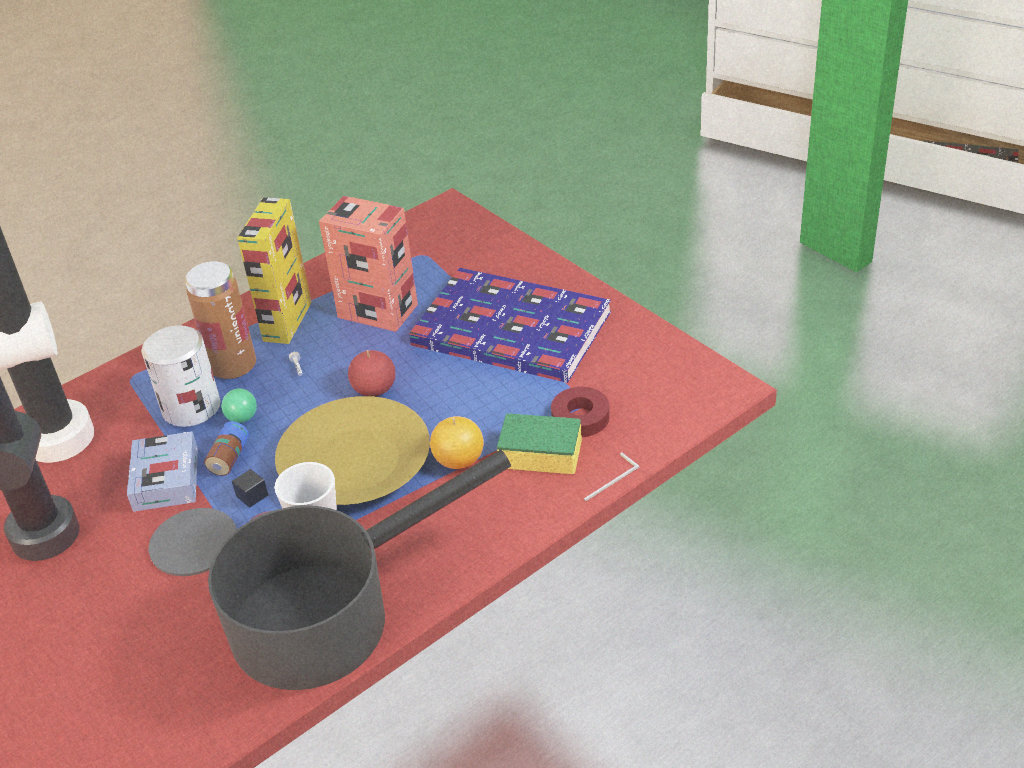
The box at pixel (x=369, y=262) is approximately 0.11 m in width.
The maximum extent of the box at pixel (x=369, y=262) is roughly 0.17 m.
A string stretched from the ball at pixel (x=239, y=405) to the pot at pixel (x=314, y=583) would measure 0.29 m.
